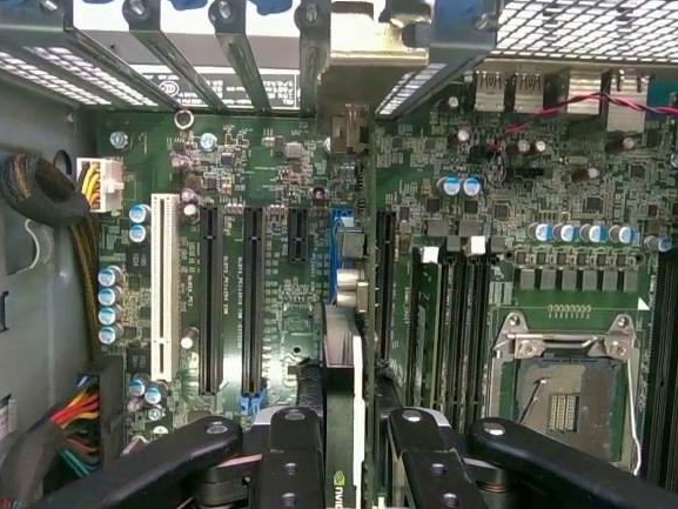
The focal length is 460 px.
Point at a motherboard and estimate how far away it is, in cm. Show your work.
Pixel: (514, 247)
Endpoints: (101, 266), (653, 292)
Apparent size = sqrt((653 - 101)^2 + (292 - 266)^2) = 553 px
Physical size: about 27.2 cm
Depth = focal length * physical size / apparent size = 460 * 27.2 / 553 = 22.6 cm
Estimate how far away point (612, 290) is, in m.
0.227
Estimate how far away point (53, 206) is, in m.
0.161
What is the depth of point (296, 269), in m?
0.223
